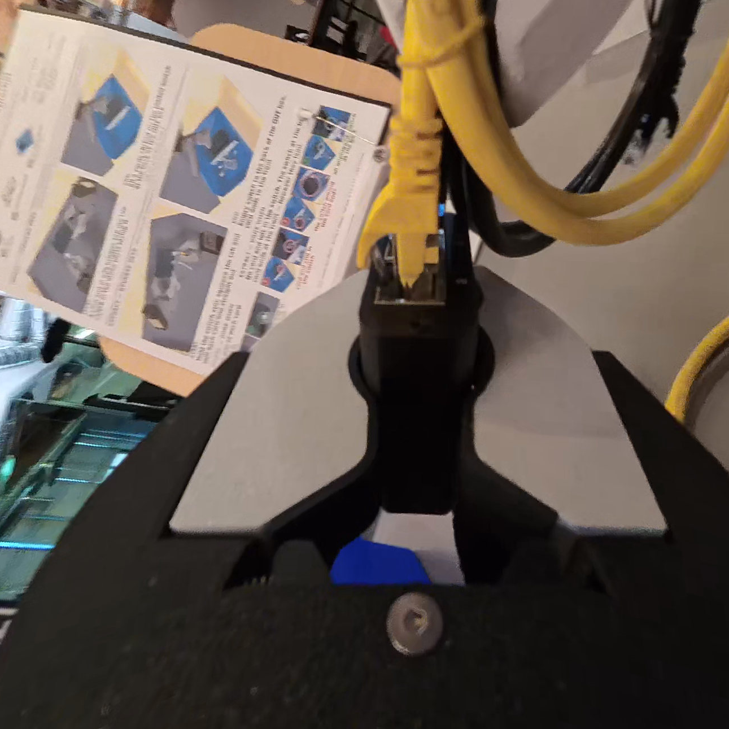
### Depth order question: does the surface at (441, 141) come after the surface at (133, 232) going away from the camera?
No.

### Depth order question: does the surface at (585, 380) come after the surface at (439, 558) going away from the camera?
No.

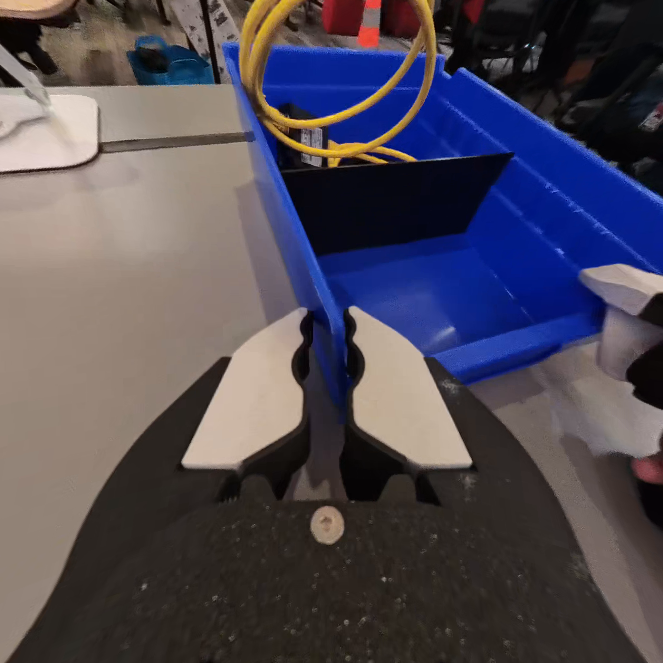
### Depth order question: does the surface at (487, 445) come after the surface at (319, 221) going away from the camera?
No.

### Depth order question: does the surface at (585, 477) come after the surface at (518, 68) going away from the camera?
No.

